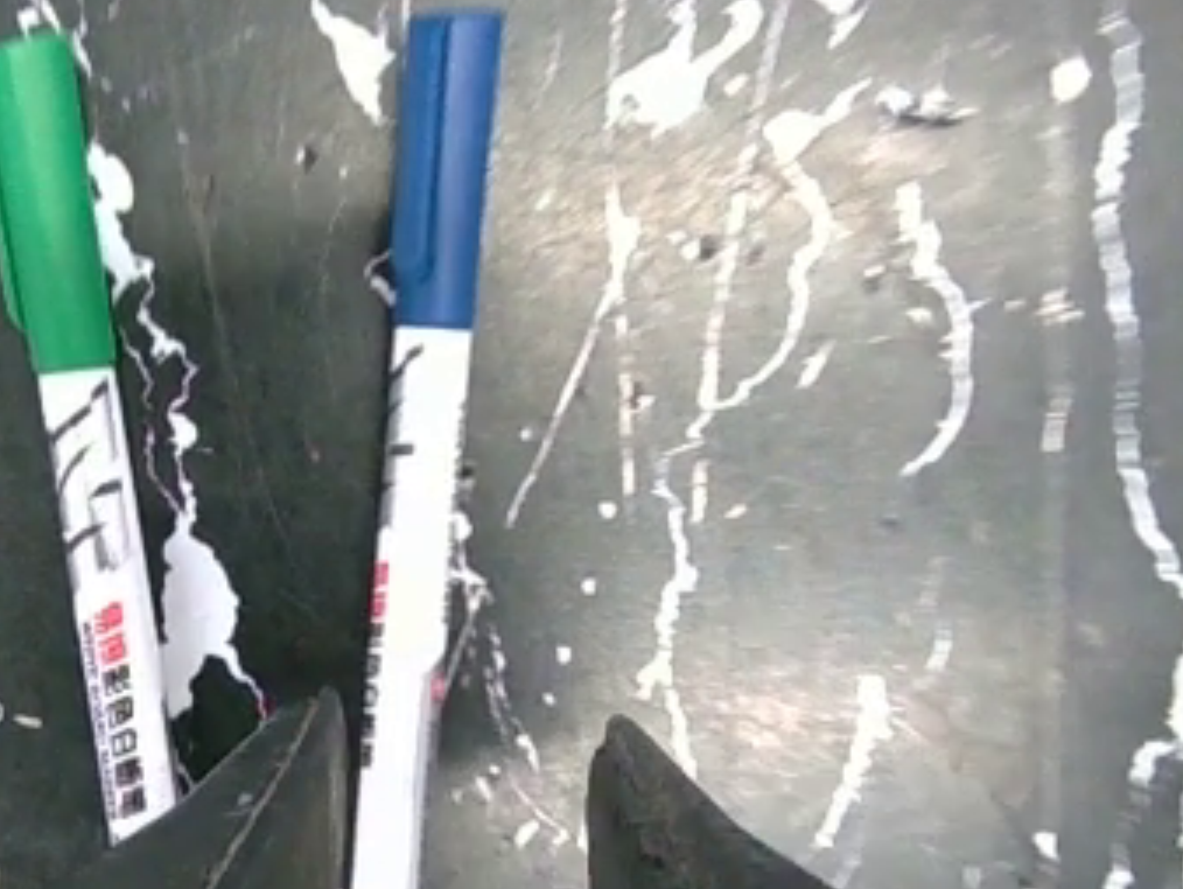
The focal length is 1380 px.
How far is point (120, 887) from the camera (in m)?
0.095
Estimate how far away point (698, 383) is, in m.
0.193
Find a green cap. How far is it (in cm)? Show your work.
Pixel: (29, 131)
Edges: (17, 40), (63, 369)
Size in the image = √((63 - 17)² + (369 - 40)²) = 332 px
Real size ≈ 4.1 cm
Distance = focal length · real size / size in the image = 1380 · 4.1 / 332 = 17.0 cm
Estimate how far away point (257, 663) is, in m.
0.196
